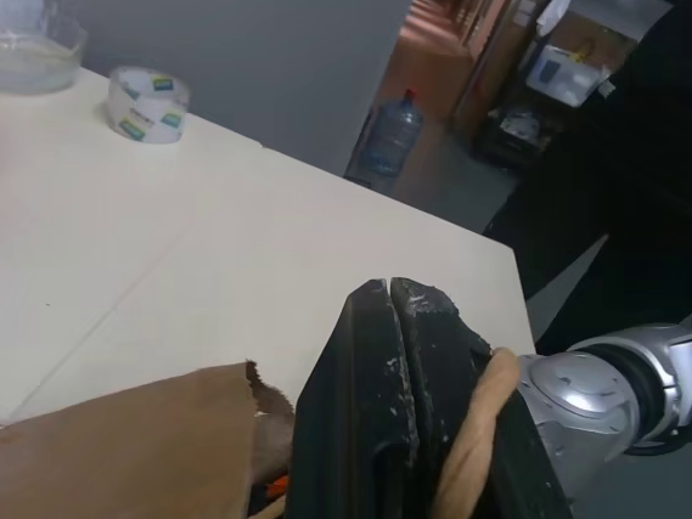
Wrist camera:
(1) Say which is nearer to the lens: the spot at pixel [197, 260] or the spot at pixel [669, 428].
Solution: The spot at pixel [669, 428], it seems.
(2) From the camera's point of view, is the spot at pixel [609, 455] more than 10 centimetres away?
Solution: yes
(3) Give the depth of the spot at pixel [83, 336] relative to the camera. I need it in centimeters.
Solution: Its depth is about 34.8 centimetres.
(4) Estimate the camera's range to the spot at pixel [151, 312]. I need it in centimeters.
Solution: I'd say 38.7 centimetres.
(5) Work out how far the spot at pixel [83, 336] is from the spot at pixel [151, 312]. I need it in centimeters.
Solution: Around 5.3 centimetres, point to point.
(6) dist the spot at pixel [636, 368] to the spot at pixel [669, 428]? I need it in centimeters.
Solution: It's about 4.5 centimetres.
(7) As seen in the photo, which lies farther from the camera: the spot at pixel [636, 368] or the spot at pixel [61, 376]?
Solution: Farther: the spot at pixel [61, 376]
